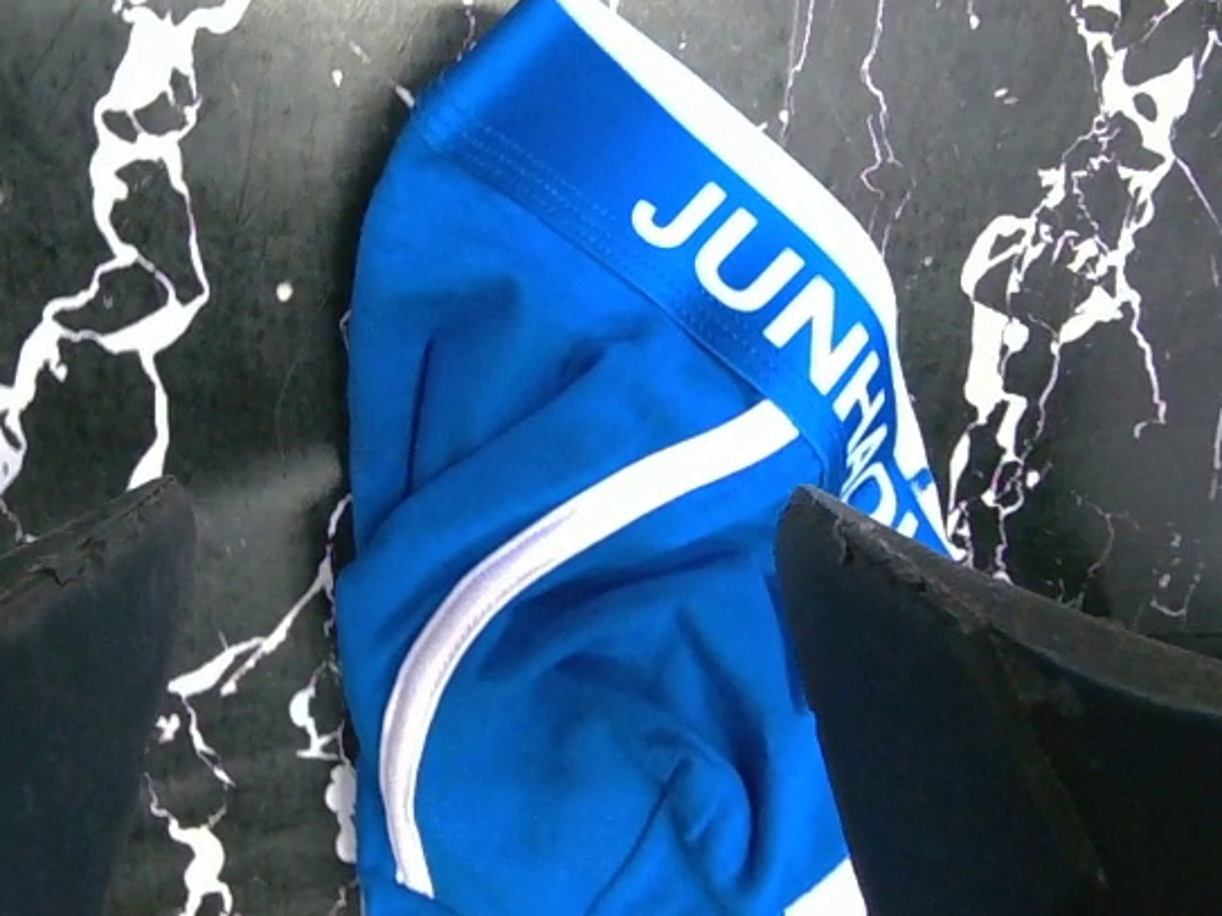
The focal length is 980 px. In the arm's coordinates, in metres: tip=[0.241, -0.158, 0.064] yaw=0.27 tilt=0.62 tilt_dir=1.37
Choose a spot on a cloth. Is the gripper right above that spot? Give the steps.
Cloth: pixel (624, 365)
Where the gripper would land: (425, 420)
Error right in the picture ≈ 0.037 m
Error up in the picture ≈ 0.009 m
Picture right, in the arm's axes = (cos(yaw), sin(yaw)) = (cos(0.27), sin(0.27)) = (0.964, 0.267)
Picture up, in the arm's axes = (-sin(yaw), cos(yaw)) = (-0.267, 0.964)
Move = error right × picture right + error up × picture up = 0.037 × (0.964, 0.267) + 0.009 × (-0.267, 0.964) = (0.033, 0.019) m
Target = tip + move = (0.241, -0.158) + (0.033, 0.019) = (0.274, -0.139) m
Distance to move = √(0.033² + 0.019²) = 0.038 m
Lined up (within 0.02 m)? 0.038 ≥ 0.02, so no
